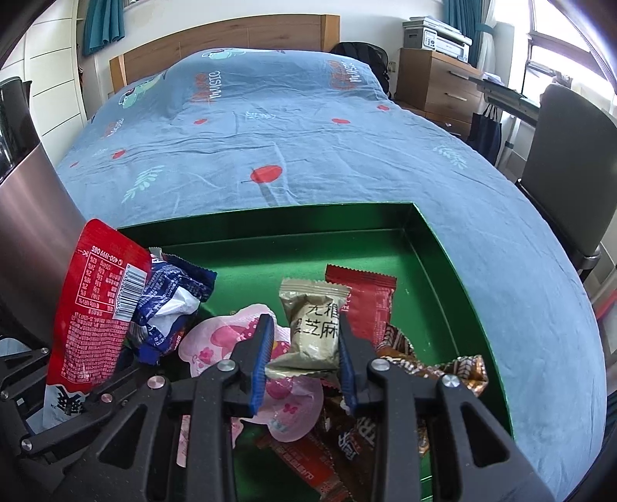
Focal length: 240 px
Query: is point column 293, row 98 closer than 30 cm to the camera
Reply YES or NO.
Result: NO
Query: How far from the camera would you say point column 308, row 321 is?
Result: Its depth is about 10.3 cm.
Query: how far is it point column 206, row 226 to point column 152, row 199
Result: That's roughly 13.6 cm.
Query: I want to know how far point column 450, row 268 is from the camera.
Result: Its depth is about 14.9 cm.
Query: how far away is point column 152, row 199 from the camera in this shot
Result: I'd say 26.1 cm.
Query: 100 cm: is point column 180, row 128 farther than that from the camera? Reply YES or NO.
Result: NO
